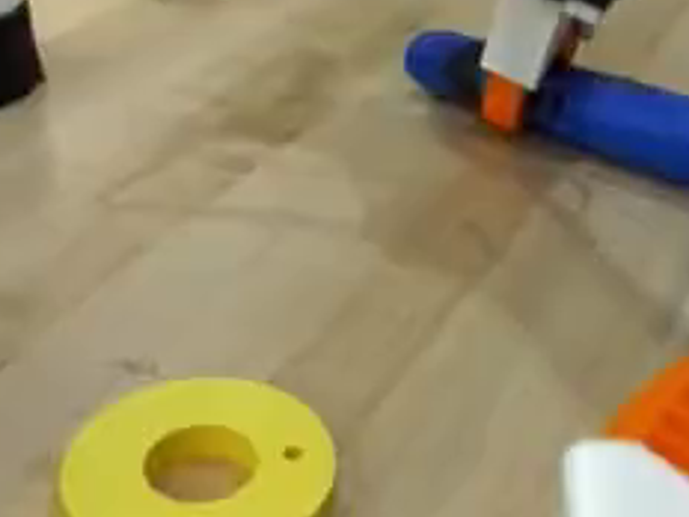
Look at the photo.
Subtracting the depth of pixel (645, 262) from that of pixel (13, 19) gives 92 millimetres.
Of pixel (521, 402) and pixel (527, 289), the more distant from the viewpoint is pixel (527, 289).
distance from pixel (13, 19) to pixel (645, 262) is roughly 352 millimetres
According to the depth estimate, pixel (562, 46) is 584 millimetres from the camera.
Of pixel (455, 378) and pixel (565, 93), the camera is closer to pixel (455, 378).
